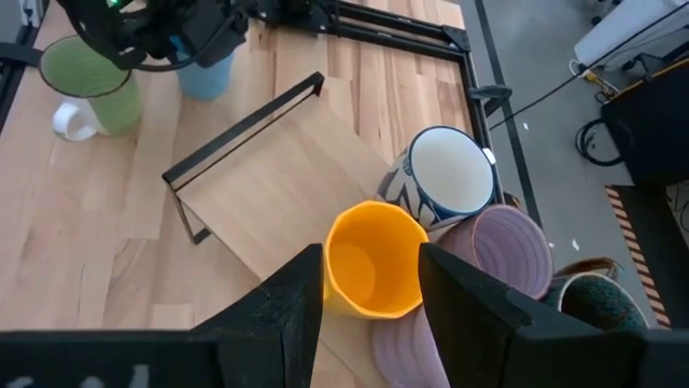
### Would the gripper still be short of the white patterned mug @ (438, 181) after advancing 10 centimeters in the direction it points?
yep

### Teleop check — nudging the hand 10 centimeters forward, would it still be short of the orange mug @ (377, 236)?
yep

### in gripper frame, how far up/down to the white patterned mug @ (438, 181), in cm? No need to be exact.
down: 4 centimeters

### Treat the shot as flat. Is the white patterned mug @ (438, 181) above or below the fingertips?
above

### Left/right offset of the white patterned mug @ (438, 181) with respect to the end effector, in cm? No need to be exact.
right: 7 centimeters

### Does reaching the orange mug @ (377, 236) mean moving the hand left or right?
right

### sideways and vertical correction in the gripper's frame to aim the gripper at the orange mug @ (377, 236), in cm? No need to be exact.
right: 2 centimeters, down: 9 centimeters

